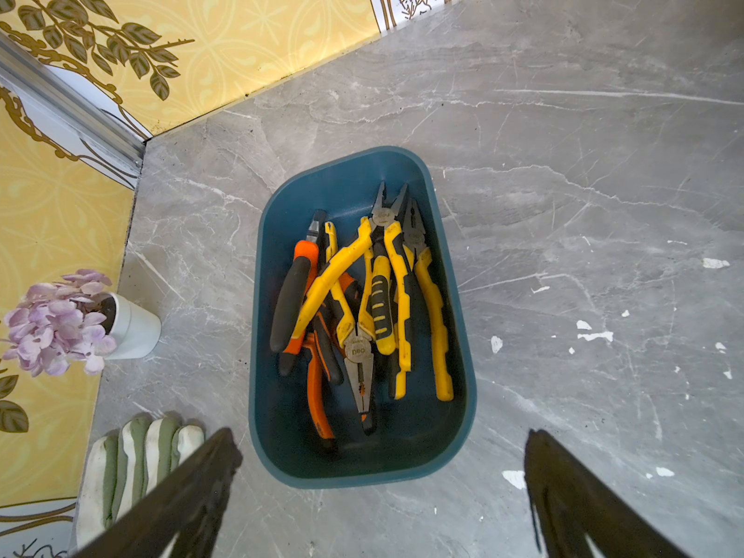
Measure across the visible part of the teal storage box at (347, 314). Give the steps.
Physical size ≈ 24.8 cm
Edges: (323, 164), (375, 483)
Size in the image = √((375 - 323)² + (483 - 164)²) = 323 px
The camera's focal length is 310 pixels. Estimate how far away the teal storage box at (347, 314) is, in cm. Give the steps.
Depth = focal length × physical size / size in the image = 310 × 24.8 / 323 = 23.8 cm
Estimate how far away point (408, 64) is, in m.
0.41
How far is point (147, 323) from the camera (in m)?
0.36
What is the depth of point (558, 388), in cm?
23.4
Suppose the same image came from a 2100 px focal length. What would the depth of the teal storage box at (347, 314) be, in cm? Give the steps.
Depth = focal length × physical size / size in the image = 2100 × 24.8 / 323 = 161.2 cm
